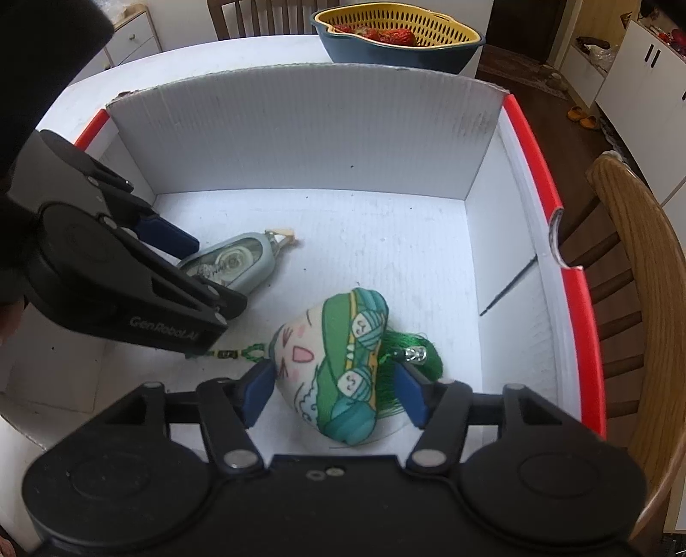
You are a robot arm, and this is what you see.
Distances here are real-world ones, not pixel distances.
Next, the distance between pixel (522,283) and pixel (189,295). A rough figure will do.
Answer: Around 6 in
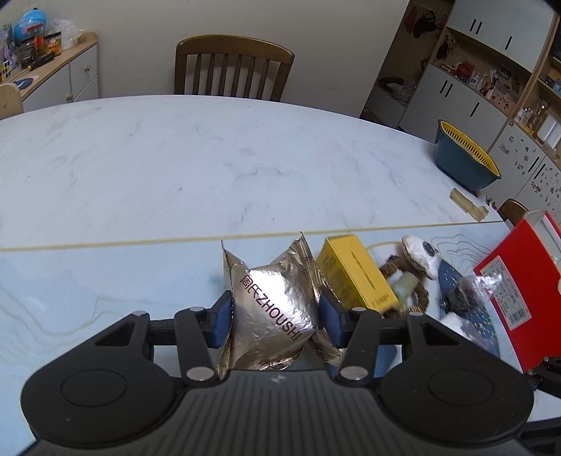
Next, the distance between pixel (180,192) and pixel (298,395). A rough figure will do.
Answer: Around 9 in
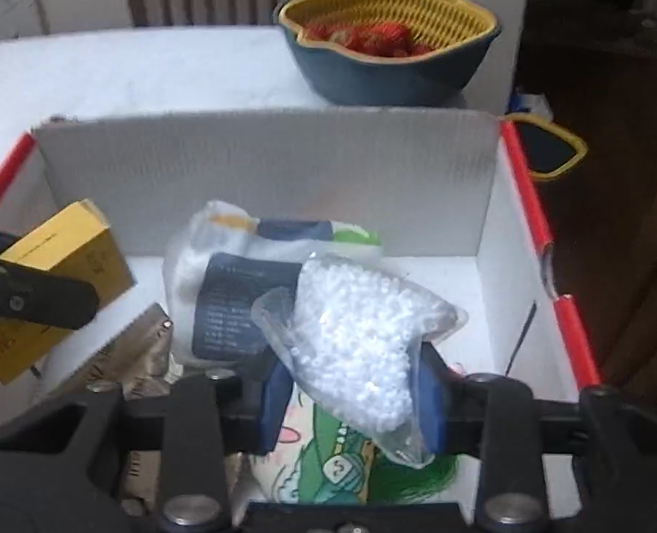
Next, the distance between pixel (363,374) and pixel (429,66). A rough figure will do.
Answer: Around 13 in
